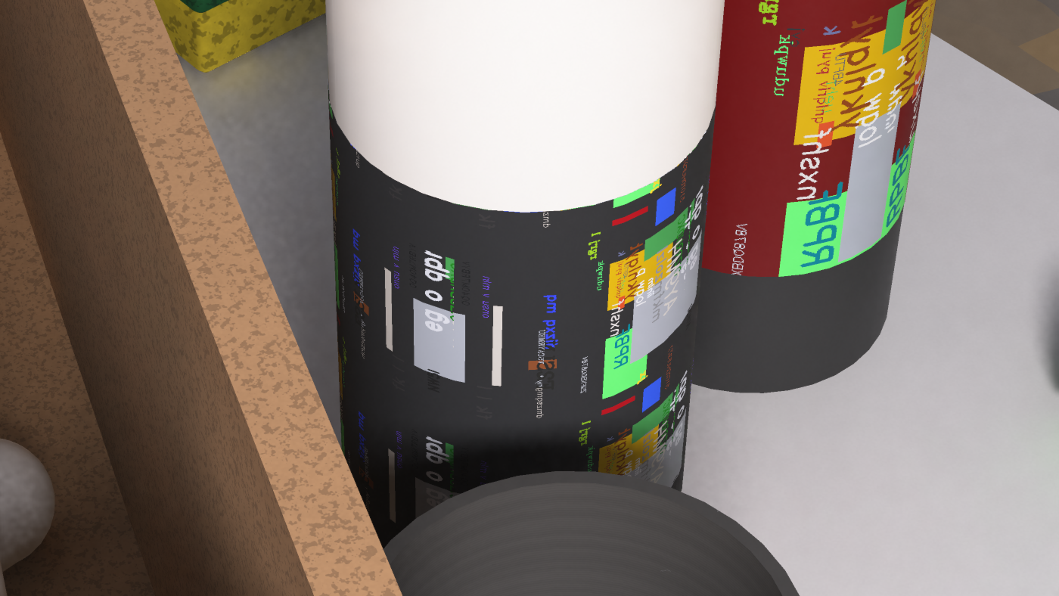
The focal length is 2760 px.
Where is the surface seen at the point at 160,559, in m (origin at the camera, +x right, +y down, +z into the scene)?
(-0.081, 0.058, 0.607)

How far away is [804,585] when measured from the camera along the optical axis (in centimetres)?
64.5

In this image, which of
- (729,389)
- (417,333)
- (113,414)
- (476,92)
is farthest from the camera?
(729,389)

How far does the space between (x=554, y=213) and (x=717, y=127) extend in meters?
0.13

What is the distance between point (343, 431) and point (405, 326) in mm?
59

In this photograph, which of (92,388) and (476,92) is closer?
(476,92)

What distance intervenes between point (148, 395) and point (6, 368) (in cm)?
13.5

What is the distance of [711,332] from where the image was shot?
0.68 metres

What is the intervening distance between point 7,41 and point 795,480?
0.22 m

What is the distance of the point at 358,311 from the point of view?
0.56m

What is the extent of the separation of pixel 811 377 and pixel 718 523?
17.7 centimetres

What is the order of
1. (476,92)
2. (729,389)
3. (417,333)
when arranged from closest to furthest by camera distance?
1. (476,92)
2. (417,333)
3. (729,389)

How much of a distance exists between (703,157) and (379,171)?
0.210 feet

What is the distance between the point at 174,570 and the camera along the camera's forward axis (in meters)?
0.59

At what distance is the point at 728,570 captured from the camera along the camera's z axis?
521mm

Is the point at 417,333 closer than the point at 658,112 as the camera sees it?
No

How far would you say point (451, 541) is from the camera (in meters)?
0.52

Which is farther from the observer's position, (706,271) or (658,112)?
(706,271)

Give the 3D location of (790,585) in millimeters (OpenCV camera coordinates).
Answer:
(48, 53, 508)

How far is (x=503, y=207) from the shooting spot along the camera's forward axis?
0.51m

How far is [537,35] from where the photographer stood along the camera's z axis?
19.16 inches

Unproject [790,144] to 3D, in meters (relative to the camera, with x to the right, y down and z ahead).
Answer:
(0.060, -0.035, 0.634)

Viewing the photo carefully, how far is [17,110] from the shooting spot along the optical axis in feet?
2.27
